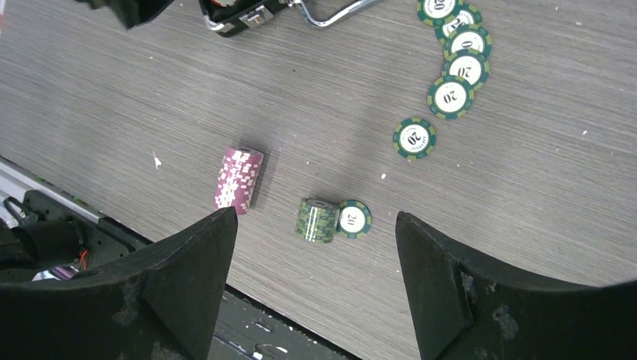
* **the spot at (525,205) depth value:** 29.1 cm
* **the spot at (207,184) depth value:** 38.5 cm
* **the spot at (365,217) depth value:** 33.1 cm
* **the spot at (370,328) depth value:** 34.2 cm
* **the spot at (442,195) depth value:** 31.1 cm
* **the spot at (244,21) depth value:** 32.3 cm
